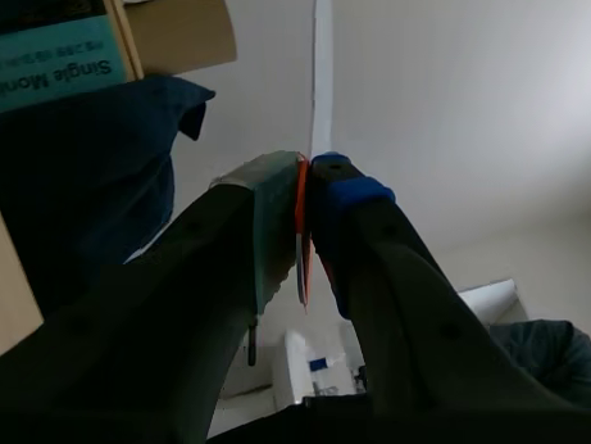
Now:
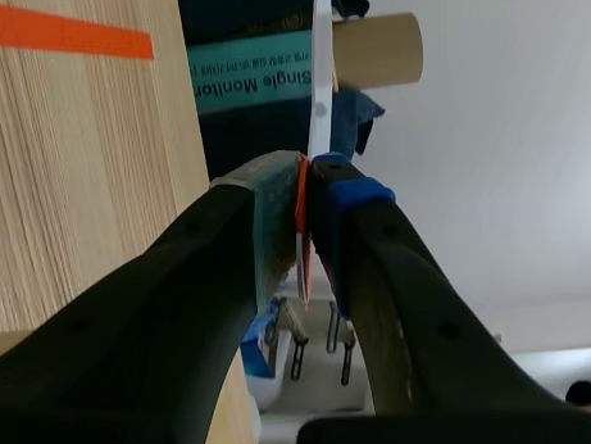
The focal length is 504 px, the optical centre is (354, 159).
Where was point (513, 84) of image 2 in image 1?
[367, 50]
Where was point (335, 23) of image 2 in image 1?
[128, 5]
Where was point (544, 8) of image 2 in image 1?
out of view
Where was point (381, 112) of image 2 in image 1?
[211, 94]
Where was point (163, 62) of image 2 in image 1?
out of view
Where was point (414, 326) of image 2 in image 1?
on the gripper
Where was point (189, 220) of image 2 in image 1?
on the gripper
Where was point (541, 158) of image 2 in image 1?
[407, 119]
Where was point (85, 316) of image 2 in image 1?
on the gripper
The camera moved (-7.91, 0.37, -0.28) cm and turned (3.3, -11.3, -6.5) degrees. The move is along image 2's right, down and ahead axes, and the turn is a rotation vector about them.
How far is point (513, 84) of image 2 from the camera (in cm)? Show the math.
Same point in image 1: (367, 50)
Lens distortion: small
Corrected for the turn = (367, 50) rotated by (-3.3, 11.3, 6.5) degrees = (478, 85)
Parallax in x = 478 - 513 = -35 px
Pixels from centre = 478 - 354 = 124 px
Depth = (focal length * move right - pixels from centre * move ahead) / parallax = (504 * (-7.91) - 124 * (-0.28)) / (-35) = (-3986.64 - (-34.72)) / (-35) = -3951.92 / (-35) = 112.9 cm
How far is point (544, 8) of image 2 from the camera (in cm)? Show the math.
Same point in image 1: out of view, so can't triangulate
Depth: about 95.6 cm
